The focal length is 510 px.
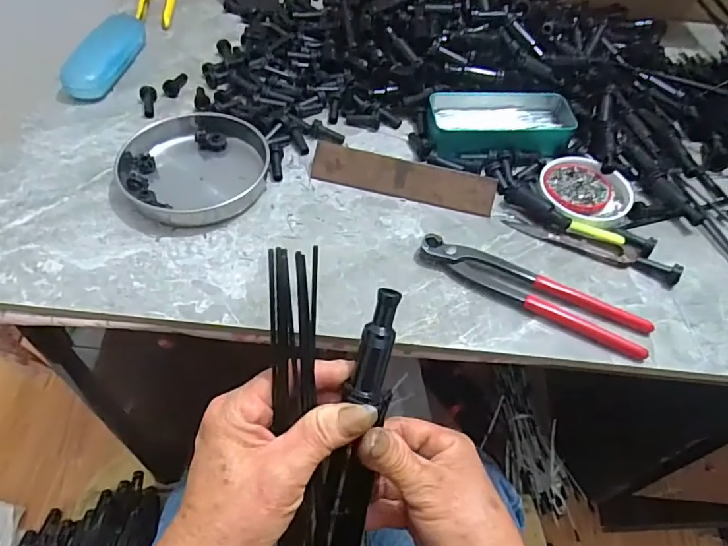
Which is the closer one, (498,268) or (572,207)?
(498,268)

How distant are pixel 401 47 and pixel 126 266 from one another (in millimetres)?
403

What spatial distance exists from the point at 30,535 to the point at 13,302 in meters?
0.832

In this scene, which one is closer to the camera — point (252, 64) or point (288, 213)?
point (288, 213)

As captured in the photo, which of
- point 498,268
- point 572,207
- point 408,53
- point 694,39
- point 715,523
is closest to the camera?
point 498,268

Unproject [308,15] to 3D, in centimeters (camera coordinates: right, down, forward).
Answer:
(-7.7, -36.1, 71.2)

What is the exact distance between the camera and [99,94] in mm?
591

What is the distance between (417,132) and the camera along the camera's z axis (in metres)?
0.572

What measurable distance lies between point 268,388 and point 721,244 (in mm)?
461

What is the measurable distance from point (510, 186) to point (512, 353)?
183 mm

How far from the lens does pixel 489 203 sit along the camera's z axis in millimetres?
490

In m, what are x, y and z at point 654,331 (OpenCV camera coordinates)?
(0.242, 0.049, 0.424)

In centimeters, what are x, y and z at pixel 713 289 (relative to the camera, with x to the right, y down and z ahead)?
(31.3, 1.5, 45.6)

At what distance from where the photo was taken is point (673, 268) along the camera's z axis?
0.450 metres

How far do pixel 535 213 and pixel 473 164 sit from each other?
87 mm

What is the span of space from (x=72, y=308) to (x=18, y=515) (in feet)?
2.833

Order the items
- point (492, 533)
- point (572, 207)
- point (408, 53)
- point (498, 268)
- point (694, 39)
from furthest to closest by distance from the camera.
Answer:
1. point (694, 39)
2. point (408, 53)
3. point (572, 207)
4. point (498, 268)
5. point (492, 533)

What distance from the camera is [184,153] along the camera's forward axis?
21.24 inches

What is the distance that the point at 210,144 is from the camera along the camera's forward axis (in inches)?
20.90

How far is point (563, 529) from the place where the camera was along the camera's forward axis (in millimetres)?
1038

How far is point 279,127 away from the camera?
551mm

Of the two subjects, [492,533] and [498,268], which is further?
[498,268]

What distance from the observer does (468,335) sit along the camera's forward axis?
41.1 cm
